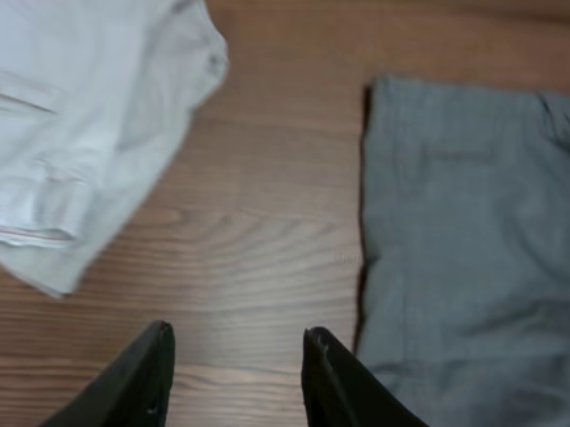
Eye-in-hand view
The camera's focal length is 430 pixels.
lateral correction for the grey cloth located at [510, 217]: Right
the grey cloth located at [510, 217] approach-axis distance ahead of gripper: 11.1in
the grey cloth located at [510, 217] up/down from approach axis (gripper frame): Down 5.0in
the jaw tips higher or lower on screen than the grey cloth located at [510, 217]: Lower
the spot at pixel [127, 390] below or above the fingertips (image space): Below
